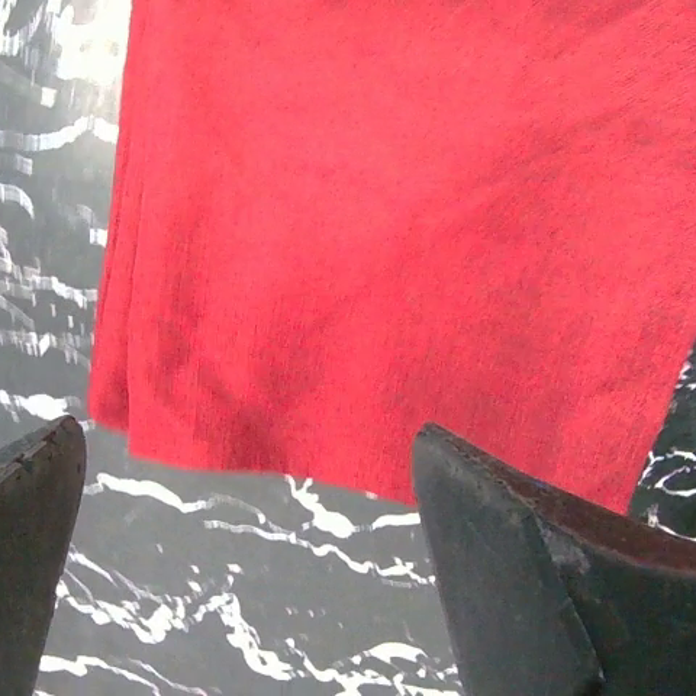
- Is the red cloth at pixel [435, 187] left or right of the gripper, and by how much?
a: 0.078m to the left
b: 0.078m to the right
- b
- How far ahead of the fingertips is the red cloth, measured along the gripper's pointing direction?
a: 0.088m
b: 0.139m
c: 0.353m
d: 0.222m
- b
